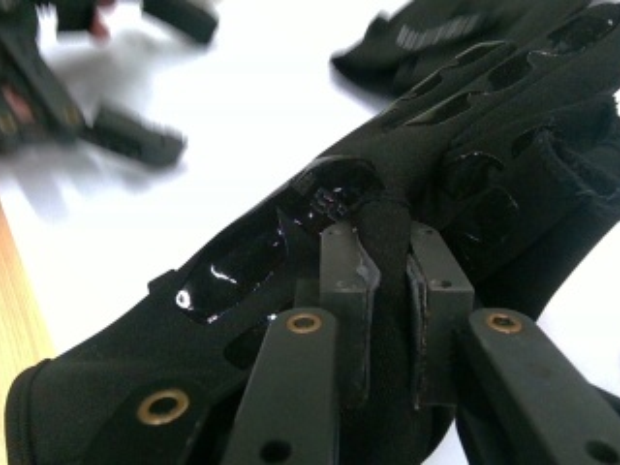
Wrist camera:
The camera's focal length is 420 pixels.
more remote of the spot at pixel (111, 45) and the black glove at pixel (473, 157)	The spot at pixel (111, 45).
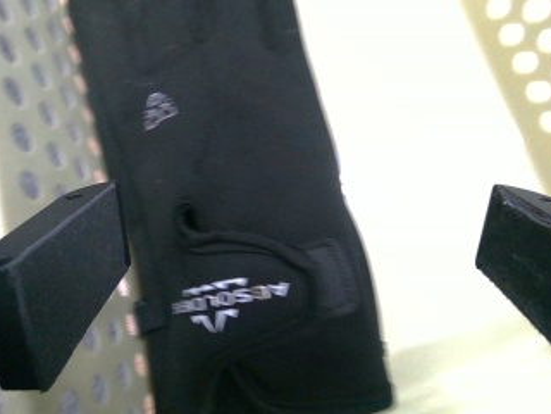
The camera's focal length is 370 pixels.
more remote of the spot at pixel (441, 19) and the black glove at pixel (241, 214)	The spot at pixel (441, 19).
